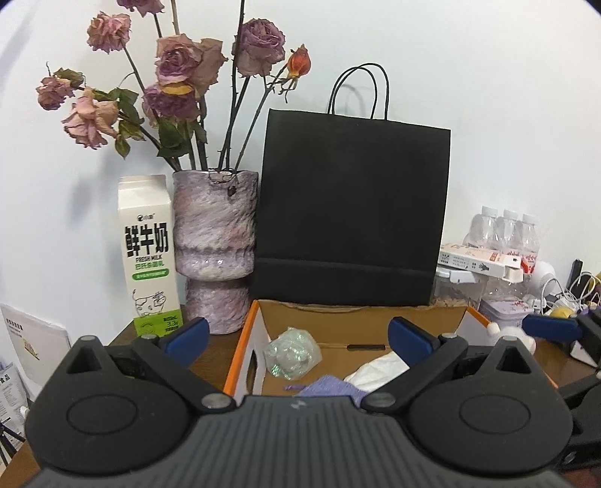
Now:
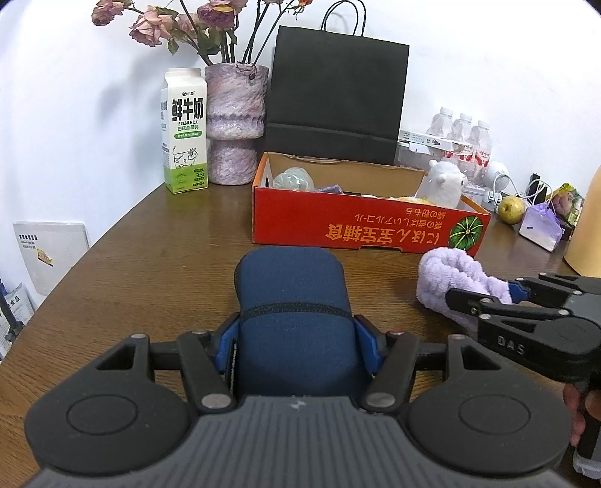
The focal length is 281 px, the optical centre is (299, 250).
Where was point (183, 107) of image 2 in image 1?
[140, 237]
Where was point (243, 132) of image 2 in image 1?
[224, 271]
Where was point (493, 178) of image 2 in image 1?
[540, 286]
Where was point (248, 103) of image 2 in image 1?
[228, 229]
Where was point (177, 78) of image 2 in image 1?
[131, 192]
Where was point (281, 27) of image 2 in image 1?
[271, 111]
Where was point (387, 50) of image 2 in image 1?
[421, 140]
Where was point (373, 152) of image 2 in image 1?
[402, 290]
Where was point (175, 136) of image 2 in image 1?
[134, 277]
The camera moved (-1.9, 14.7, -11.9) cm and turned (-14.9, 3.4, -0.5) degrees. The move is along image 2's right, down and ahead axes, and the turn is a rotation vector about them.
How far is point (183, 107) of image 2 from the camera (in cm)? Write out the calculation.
Match in image 1: (140, 237)
Lens distortion: too large to triangulate
Depth by eye ≈ 40.2 cm
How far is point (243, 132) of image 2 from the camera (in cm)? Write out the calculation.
Match in image 1: (224, 271)
Lens distortion: too large to triangulate
Depth by eye ≈ 46.8 cm
